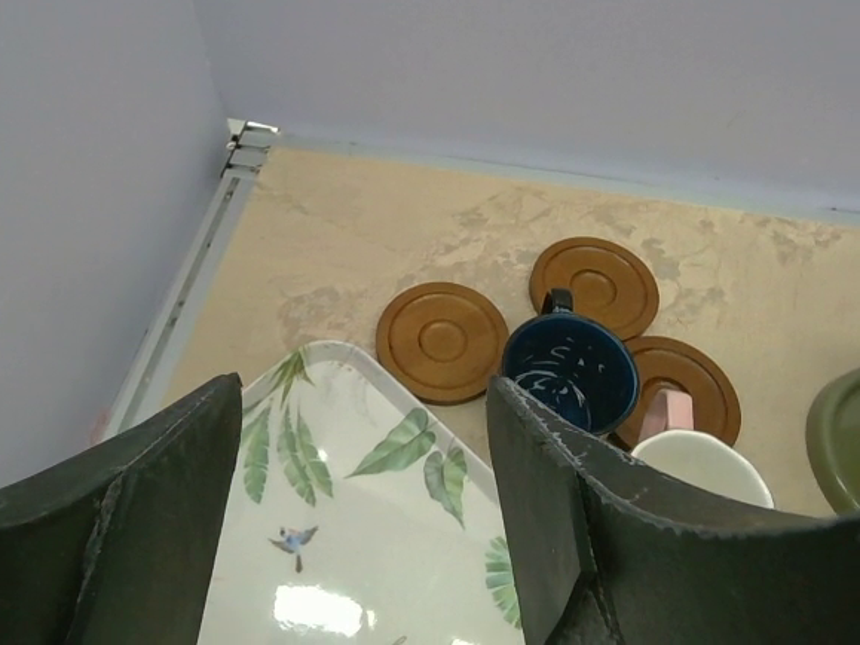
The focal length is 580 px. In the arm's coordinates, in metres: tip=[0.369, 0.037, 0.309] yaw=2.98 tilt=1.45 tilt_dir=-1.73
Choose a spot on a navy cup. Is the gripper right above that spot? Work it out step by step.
Navy cup: pixel (565, 358)
Going straight down, the gripper lands at: (384, 576)
Offset right in the image ≈ 0.132 m
Offset up in the image ≈ 0.135 m
Image right, in the arm's axes = (cos(yaw), sin(yaw)) = (cos(2.98), sin(2.98)) = (-0.987, 0.161)
Image up, in the arm's axes = (-sin(yaw), cos(yaw)) = (-0.161, -0.987)
Move = offset right × image right + offset up × image up = 0.132 × (-0.987, 0.161) + 0.135 × (-0.161, -0.987) = (-0.152, -0.112) m
New position = tip + move = (0.369, 0.037) + (-0.152, -0.112) = (0.217, -0.075) m
Length of the move = √((-0.152)² + (-0.112)²) = 0.189 m
Lined up (within 0.02 m)? 0.189 ≥ 0.02, so no
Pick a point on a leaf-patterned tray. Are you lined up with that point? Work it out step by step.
Leaf-patterned tray: pixel (363, 537)
Going straight down, the gripper lands at: (384, 576)
Offset right in the image ≈ -0.014 m
Offset up in the image ≈ 0.025 m
Image right, in the arm's axes = (cos(yaw), sin(yaw)) = (cos(2.98), sin(2.98)) = (-0.987, 0.161)
Image up, in the arm's axes = (-sin(yaw), cos(yaw)) = (-0.161, -0.987)
Move = offset right × image right + offset up × image up = -0.014 × (-0.987, 0.161) + 0.025 × (-0.161, -0.987) = (0.010, -0.027) m
New position = tip + move = (0.369, 0.037) + (0.010, -0.027) = (0.379, 0.010) m
Length of the move = √(0.010² + (-0.027)²) = 0.029 m
Lined up (within 0.02 m)? 0.029 ≥ 0.02, so no
